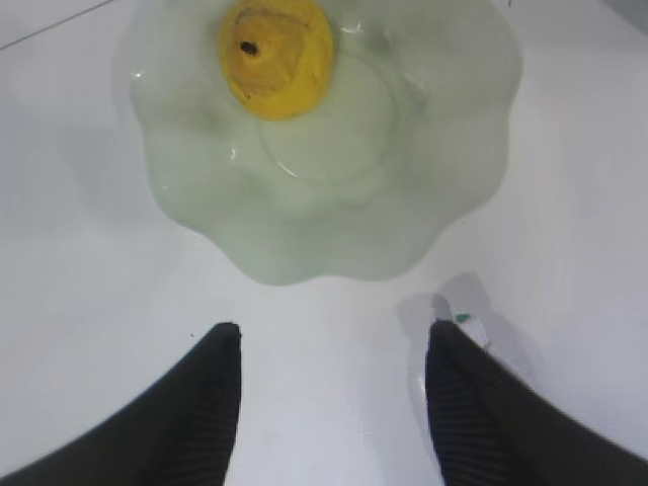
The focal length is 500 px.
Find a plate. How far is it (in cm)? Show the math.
Pixel: (334, 203)
Opposite edges: (144, 142), (507, 142)
Span in the image = 507 - 144 = 363 px
True span ≈ 22.4 cm
Distance from the camera = focal length × true span / span in the image = 500 × 22.4 / 363 = 30.9 cm
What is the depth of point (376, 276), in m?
0.329
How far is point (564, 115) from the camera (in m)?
0.323
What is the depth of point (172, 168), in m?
0.288
